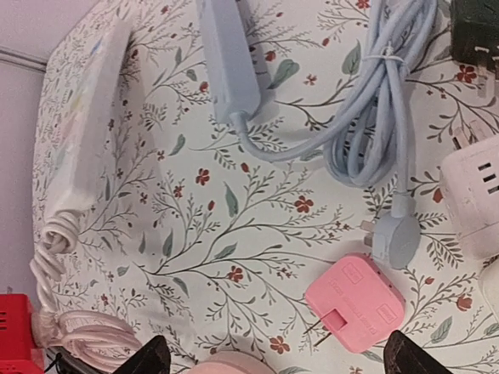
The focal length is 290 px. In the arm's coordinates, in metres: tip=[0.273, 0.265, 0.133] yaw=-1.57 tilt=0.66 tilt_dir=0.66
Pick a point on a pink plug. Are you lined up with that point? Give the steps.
Pink plug: pixel (360, 306)
Spot straight below the gripper: (343, 287)
Error right in the picture: about 0.012 m
Error up in the picture: about -0.014 m
Picture right, in the arm's axes = (cos(yaw), sin(yaw)) = (cos(-1.57), sin(-1.57)) = (0.001, -1.000)
Picture up, in the arm's axes = (-sin(yaw), cos(yaw)) = (1.000, 0.001)
Move = error right * picture right + error up * picture up = 0.012 * (0.001, -1.000) + (-0.014) * (1.000, 0.001) = (-0.014, -0.012) m
Target = tip + move = (0.273, 0.265) + (-0.014, -0.012) = (0.259, 0.253) m
Distance to move = sqrt((-0.014)^2 + (-0.012)^2) = 0.018 m
Lined up (within 0.02 m)? 0.018 < 0.02, so yes
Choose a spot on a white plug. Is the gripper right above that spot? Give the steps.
White plug: pixel (491, 178)
Spot straight below the gripper: (343, 287)
Error right in the picture: about 0.091 m
Error up in the picture: about 0.064 m
Picture right, in the arm's axes = (cos(yaw), sin(yaw)) = (cos(-1.57), sin(-1.57)) = (0.001, -1.000)
Picture up, in the arm's axes = (-sin(yaw), cos(yaw)) = (1.000, 0.001)
Move = error right * picture right + error up * picture up = 0.091 * (0.001, -1.000) + 0.064 * (1.000, 0.001) = (0.064, -0.091) m
Target = tip + move = (0.273, 0.265) + (0.064, -0.091) = (0.337, 0.174) m
Distance to move = sqrt(0.064^2 + (-0.091)^2) = 0.111 m
Lined up (within 0.02 m)? 0.111 >= 0.02, so no
